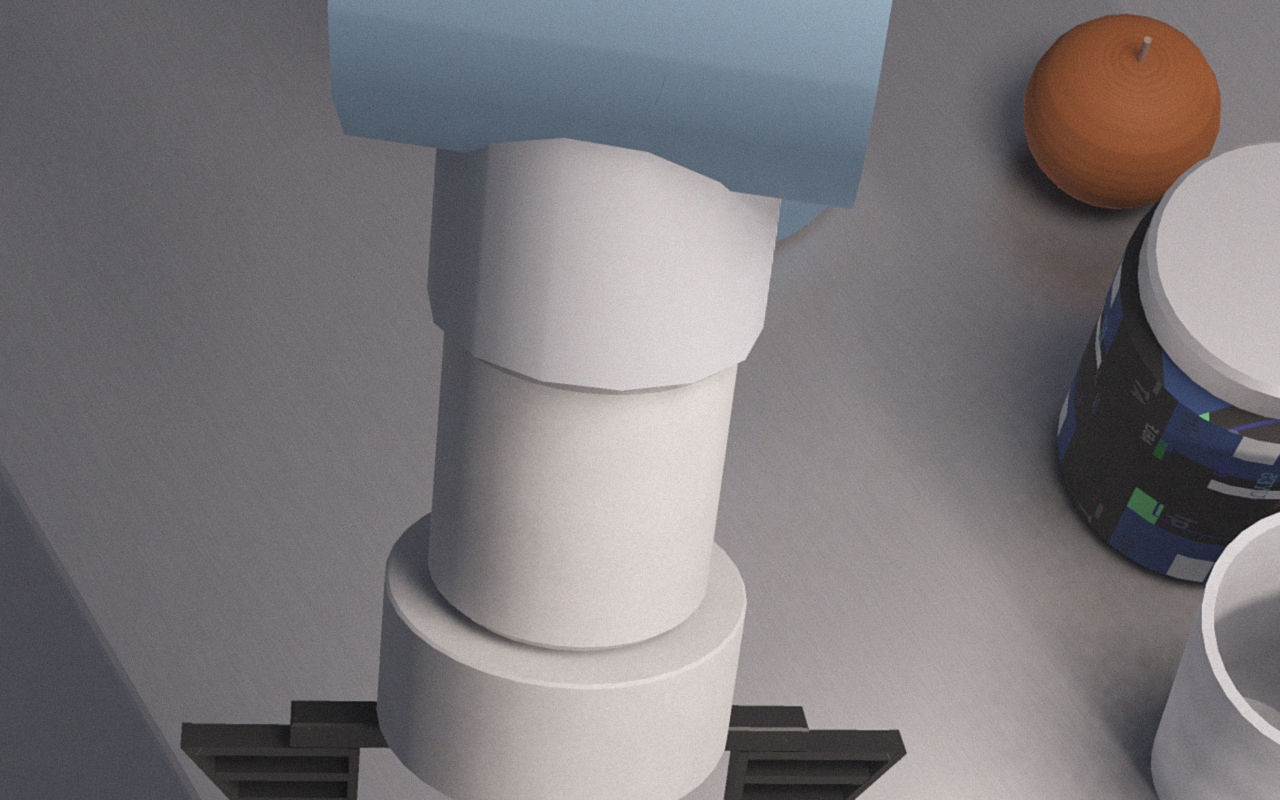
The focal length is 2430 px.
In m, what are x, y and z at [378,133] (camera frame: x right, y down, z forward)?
(-0.044, -0.044, 0.405)

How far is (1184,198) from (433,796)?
0.264m

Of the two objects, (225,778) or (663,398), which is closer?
(663,398)

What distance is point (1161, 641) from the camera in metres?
0.711

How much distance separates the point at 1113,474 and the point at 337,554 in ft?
0.743

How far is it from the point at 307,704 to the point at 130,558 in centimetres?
24.8

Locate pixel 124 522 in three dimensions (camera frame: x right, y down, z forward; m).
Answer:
(-0.152, 0.036, 0.718)

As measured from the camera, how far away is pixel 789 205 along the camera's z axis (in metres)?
0.748

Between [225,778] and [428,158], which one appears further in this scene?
[428,158]

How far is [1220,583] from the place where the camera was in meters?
0.607

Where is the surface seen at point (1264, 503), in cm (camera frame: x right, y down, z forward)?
(17.1, 2.8, 66.4)

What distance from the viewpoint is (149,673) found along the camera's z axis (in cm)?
69.6

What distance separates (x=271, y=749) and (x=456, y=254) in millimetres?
118

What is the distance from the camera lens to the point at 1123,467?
68.3cm

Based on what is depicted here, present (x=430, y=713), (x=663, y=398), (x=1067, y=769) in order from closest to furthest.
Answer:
1. (x=663, y=398)
2. (x=430, y=713)
3. (x=1067, y=769)

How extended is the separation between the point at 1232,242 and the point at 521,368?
284 mm

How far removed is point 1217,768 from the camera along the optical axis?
628mm

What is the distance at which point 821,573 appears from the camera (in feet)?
2.353

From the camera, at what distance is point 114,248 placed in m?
0.761

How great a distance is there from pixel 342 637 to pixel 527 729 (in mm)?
267

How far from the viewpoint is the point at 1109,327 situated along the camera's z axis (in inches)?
26.13

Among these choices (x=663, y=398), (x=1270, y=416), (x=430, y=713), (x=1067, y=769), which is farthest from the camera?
(x=1067, y=769)
